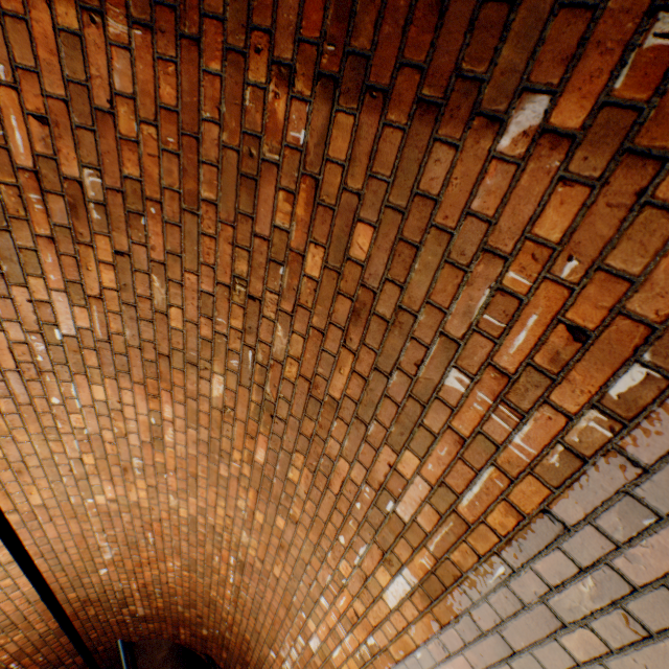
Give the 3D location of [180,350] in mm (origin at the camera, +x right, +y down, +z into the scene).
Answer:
(-939, 99, 2037)

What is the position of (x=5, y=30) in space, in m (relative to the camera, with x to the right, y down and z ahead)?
(-1.22, -1.13, 1.25)

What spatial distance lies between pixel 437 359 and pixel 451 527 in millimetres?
718

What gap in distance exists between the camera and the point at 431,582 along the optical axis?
5.00 ft

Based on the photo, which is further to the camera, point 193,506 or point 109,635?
point 109,635

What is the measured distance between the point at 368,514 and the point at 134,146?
207 cm

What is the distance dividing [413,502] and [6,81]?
2.42m

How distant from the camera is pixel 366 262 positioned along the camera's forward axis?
1.30m

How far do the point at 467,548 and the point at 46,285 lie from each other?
243 cm

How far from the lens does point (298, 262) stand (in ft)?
4.84

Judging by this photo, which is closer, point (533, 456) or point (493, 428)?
point (533, 456)

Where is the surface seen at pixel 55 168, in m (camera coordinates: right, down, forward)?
(-1.26, -0.75, 1.51)

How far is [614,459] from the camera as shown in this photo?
89cm

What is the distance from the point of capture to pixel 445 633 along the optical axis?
1528 mm

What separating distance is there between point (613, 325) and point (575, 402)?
0.77 feet

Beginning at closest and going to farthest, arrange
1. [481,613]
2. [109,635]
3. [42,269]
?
[481,613]
[42,269]
[109,635]

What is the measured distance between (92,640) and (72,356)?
18.1 feet

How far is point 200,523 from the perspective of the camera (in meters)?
3.15

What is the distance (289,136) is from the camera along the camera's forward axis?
1.26 meters

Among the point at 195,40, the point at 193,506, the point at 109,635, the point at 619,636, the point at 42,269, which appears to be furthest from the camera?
the point at 109,635

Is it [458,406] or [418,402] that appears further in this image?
[418,402]

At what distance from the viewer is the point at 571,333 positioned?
0.90 m

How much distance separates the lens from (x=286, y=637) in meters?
3.16
